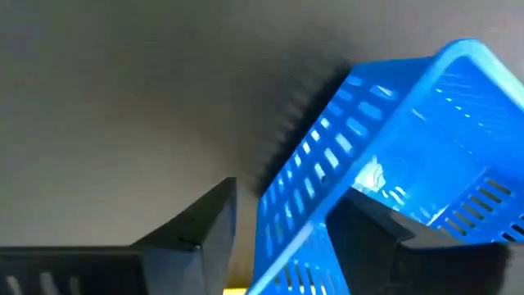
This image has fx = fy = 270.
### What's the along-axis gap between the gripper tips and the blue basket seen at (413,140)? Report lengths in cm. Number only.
5

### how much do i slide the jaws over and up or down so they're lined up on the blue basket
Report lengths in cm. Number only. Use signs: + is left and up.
[-8, 1]

